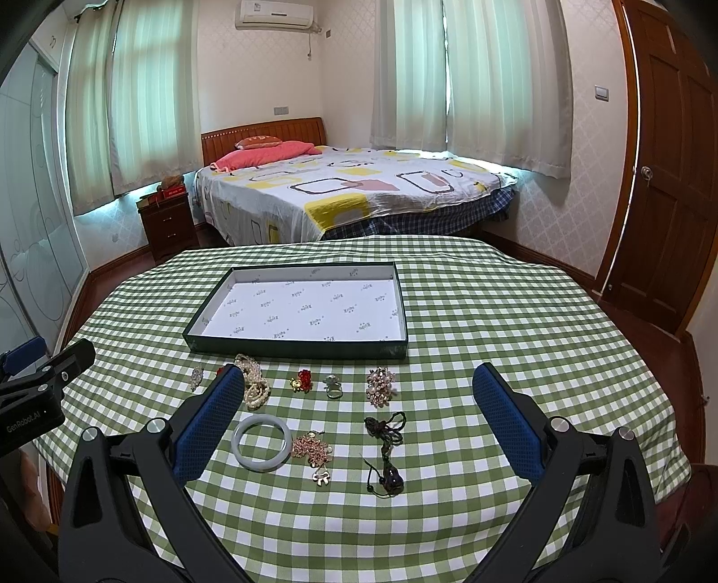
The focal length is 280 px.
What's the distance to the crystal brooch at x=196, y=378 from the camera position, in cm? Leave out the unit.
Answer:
32.5
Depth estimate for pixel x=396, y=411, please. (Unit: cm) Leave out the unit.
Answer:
29.3
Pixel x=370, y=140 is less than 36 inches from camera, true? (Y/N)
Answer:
N
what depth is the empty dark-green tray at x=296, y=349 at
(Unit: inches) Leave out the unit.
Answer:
13.9
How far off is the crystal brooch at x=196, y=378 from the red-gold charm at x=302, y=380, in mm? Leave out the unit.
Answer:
157
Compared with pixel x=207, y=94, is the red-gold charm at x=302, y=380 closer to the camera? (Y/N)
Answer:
Y
